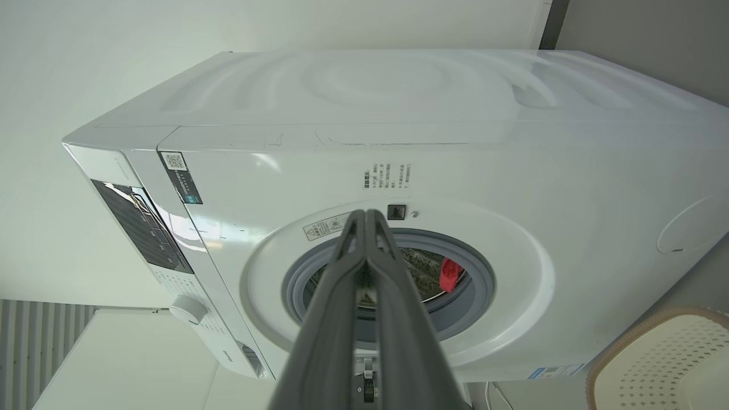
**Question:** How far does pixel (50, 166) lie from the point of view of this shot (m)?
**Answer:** approximately 0.874 meters

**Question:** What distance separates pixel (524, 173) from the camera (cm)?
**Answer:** approximately 28.8 centimeters

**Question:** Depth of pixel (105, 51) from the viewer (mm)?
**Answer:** approximately 705 millimeters

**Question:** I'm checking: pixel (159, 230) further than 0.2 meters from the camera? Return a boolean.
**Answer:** true

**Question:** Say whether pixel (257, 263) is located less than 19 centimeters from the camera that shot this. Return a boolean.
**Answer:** false

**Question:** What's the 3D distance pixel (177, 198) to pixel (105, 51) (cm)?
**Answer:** approximately 72.8 centimeters

